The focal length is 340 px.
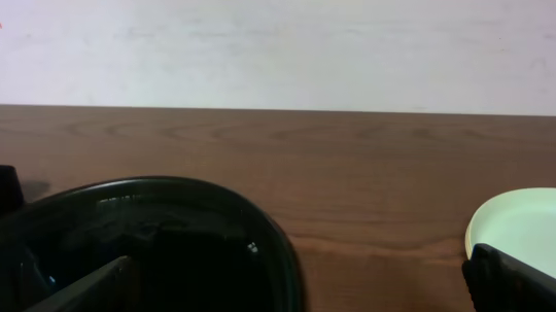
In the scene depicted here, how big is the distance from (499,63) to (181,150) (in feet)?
1.73

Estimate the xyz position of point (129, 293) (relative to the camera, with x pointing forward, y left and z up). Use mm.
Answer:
(97, 43, -40)

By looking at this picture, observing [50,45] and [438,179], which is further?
[50,45]

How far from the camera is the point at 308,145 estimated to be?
0.51m

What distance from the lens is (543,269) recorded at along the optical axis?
27.8cm

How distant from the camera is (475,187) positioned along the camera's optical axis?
1.298 ft

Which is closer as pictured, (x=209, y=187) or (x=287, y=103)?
(x=209, y=187)

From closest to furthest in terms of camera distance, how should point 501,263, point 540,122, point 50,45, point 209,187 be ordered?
1. point 501,263
2. point 209,187
3. point 540,122
4. point 50,45

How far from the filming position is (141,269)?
321 mm

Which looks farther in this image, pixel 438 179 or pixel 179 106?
pixel 179 106

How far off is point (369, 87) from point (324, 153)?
0.18 metres

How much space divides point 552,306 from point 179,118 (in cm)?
62.9

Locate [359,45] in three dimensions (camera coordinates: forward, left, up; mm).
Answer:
(555, -138, 185)

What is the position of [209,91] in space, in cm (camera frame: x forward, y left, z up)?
(65.0, 13.1, 12.5)

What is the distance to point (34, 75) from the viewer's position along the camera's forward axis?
701 mm

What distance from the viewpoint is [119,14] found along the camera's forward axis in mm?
598

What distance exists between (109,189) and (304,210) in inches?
9.13

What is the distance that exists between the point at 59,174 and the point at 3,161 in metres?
0.12

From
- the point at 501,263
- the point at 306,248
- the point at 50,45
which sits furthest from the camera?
the point at 50,45

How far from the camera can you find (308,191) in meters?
0.41

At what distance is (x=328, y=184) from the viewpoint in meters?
0.42

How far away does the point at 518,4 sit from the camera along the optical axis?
477 millimetres

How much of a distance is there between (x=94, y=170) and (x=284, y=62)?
0.35 m
